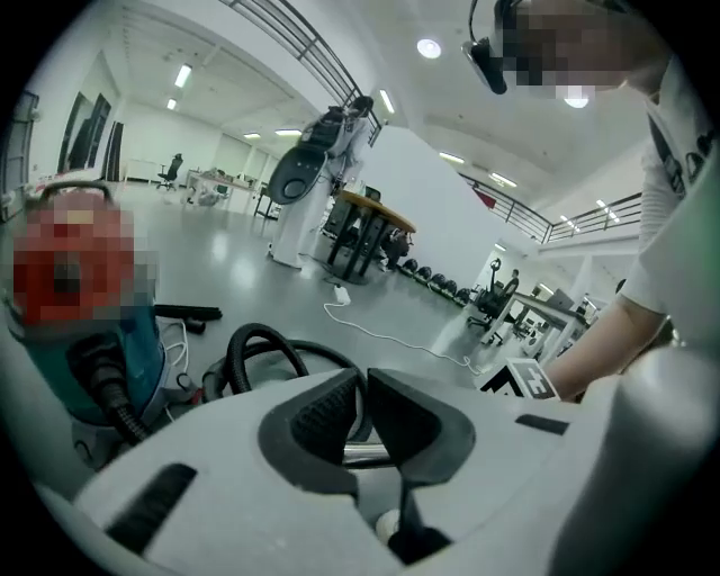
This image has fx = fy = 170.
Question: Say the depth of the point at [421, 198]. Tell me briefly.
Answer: The z-distance from the camera to the point at [421, 198] is 379.8 centimeters.

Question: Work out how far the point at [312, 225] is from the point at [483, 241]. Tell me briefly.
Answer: As the crow flies, the point at [312, 225] to the point at [483, 241] is 400.3 centimeters.

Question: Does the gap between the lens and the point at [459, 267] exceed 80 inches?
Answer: yes

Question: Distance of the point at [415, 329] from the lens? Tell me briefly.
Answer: The range from the camera to the point at [415, 329] is 136.4 centimeters.

